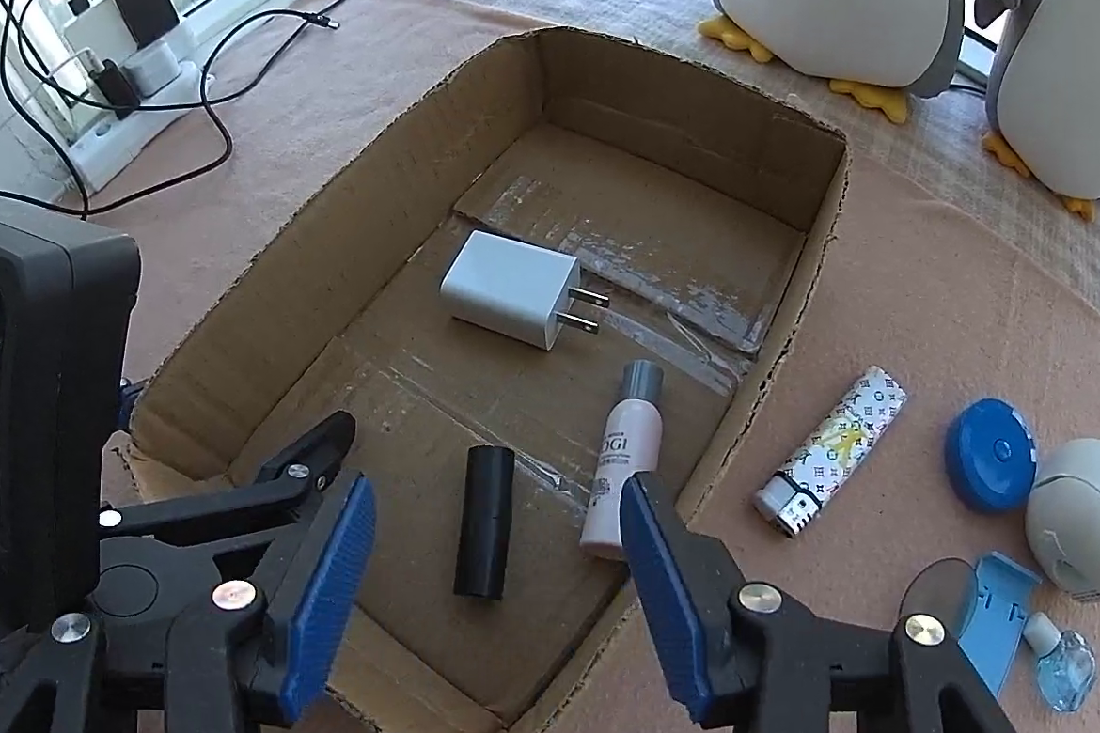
Which is horizontally closer to the image's right edge, the lighter or the black tube?
1: the black tube
2: the lighter
Answer:
2
Wedging a spacer between the lighter and the black tube, should it be placed just right or left of the lighter in the image?
1: left
2: right
Answer:
1
